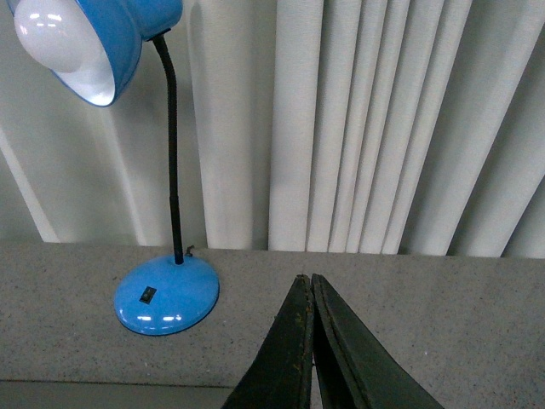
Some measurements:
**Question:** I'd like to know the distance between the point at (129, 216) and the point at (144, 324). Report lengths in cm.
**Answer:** 19.6 cm

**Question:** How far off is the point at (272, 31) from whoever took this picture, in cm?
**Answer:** 40.7 cm

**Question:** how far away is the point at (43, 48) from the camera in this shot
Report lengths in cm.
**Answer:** 25.5 cm

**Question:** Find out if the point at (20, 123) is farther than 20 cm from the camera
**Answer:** yep

